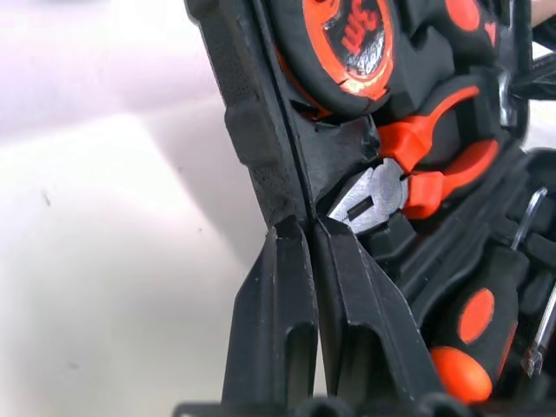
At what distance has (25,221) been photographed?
145mm

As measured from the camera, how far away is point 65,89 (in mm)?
215

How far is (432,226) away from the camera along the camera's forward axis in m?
0.136

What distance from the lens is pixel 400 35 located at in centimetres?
12.4

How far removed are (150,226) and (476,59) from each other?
6.58 inches

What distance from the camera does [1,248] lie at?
0.443 ft

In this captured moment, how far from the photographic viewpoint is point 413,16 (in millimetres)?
130

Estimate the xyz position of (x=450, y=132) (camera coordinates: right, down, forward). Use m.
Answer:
(0.079, -0.036, 0.157)

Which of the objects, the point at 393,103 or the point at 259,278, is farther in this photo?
the point at 393,103

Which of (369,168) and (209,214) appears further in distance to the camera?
(209,214)

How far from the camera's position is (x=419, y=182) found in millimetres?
132

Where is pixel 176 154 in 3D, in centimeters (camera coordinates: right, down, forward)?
(-5.7, -3.1, 19.2)

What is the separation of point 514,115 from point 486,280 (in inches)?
3.86

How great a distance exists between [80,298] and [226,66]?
3.97 inches

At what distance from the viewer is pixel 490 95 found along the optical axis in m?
0.162

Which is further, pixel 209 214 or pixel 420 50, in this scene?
pixel 209 214

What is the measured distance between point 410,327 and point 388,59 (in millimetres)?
91

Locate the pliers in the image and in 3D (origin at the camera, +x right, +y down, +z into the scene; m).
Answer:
(382,186), at (0.037, -0.008, 0.123)
